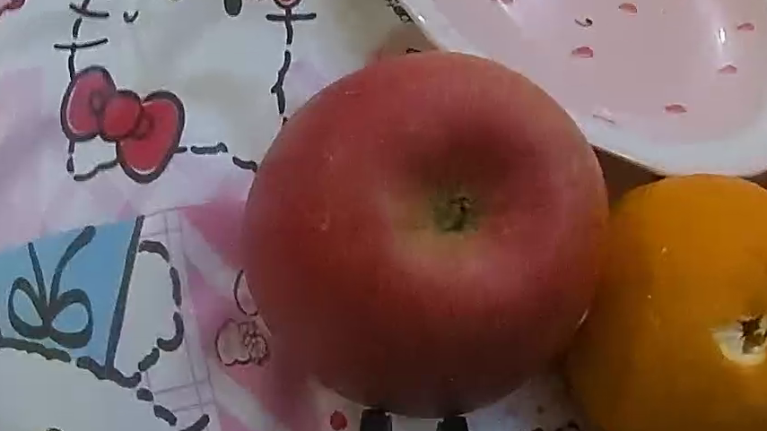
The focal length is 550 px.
the apple at 423,222 grip opening (centimeters):
7
the apple at 423,222 depth (from camera) (centimeters):
9
